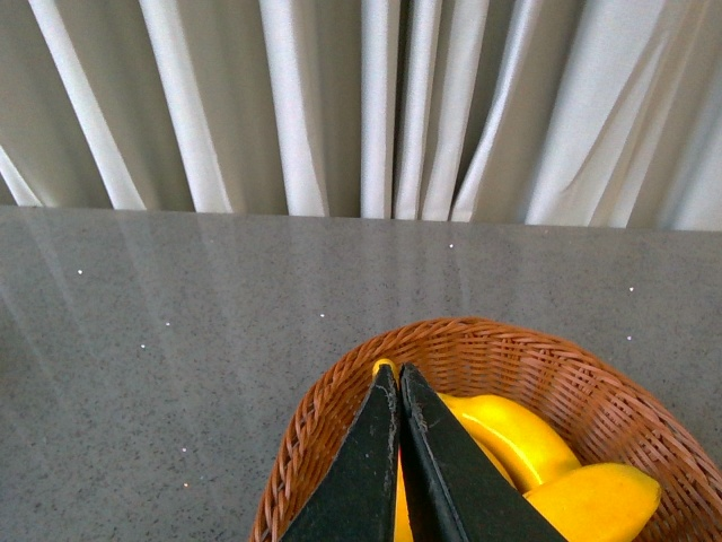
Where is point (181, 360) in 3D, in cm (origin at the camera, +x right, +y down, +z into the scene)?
(-16.0, 7.5, 39.6)

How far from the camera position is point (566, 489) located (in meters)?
0.210

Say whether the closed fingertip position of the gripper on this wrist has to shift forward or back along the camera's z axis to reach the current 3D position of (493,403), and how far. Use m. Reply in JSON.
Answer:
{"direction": "forward", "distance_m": 0.188}

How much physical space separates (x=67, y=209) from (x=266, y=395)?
473 mm

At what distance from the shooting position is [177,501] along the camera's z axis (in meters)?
0.295

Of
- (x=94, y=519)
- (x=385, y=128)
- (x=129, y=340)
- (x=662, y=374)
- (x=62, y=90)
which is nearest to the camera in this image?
(x=94, y=519)

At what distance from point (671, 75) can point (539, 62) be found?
0.132m

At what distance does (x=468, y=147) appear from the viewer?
53.7 centimetres

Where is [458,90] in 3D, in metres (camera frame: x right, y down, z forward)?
(0.104, -0.198, 0.477)

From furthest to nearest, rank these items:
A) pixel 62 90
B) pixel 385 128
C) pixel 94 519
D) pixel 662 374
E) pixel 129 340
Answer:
1. pixel 62 90
2. pixel 385 128
3. pixel 129 340
4. pixel 662 374
5. pixel 94 519

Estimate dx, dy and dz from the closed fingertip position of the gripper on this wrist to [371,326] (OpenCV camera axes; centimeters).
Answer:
(0.2, 2.6, 33.1)

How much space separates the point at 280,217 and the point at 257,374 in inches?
11.06

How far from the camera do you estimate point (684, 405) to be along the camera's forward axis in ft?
1.153

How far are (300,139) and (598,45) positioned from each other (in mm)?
327

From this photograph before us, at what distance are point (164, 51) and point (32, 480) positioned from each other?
0.426m

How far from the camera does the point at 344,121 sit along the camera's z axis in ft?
1.811

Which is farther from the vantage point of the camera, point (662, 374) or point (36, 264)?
point (36, 264)

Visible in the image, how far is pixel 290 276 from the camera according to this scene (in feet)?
1.642

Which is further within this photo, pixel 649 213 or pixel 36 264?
pixel 649 213

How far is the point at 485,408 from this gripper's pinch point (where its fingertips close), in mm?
209

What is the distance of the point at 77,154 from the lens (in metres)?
0.621

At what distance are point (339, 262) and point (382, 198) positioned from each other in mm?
117

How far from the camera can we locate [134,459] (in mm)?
320

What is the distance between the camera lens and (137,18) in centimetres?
50.9

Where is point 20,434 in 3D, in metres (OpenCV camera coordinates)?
(-0.257, 0.119, 0.336)

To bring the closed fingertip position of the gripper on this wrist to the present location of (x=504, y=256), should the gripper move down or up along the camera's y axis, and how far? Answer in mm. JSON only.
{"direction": "up", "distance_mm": 45}

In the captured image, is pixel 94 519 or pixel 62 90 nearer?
pixel 94 519
